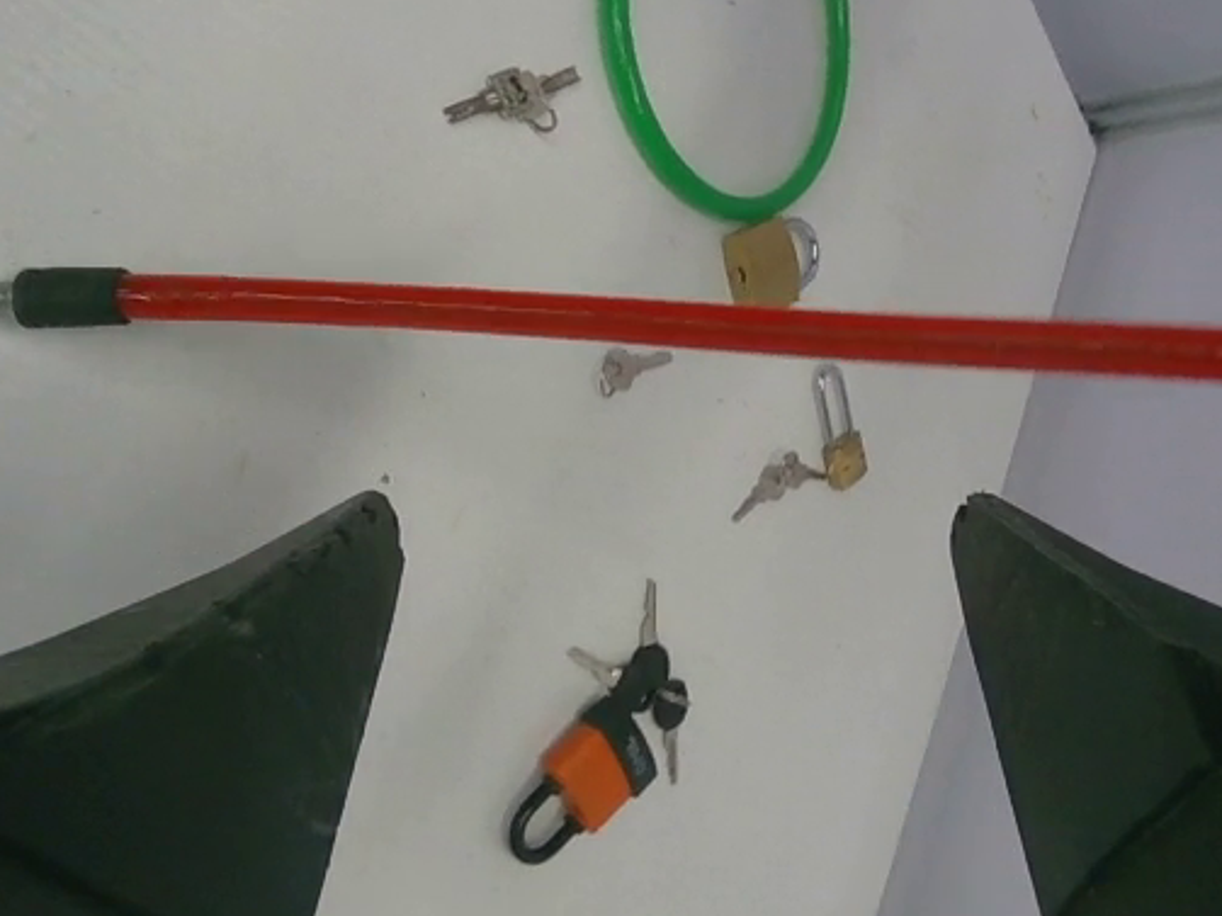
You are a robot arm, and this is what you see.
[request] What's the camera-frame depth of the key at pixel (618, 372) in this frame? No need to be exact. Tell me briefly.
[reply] I'd say 17 in.
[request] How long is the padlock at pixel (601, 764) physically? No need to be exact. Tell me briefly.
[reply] Roughly 3 in.
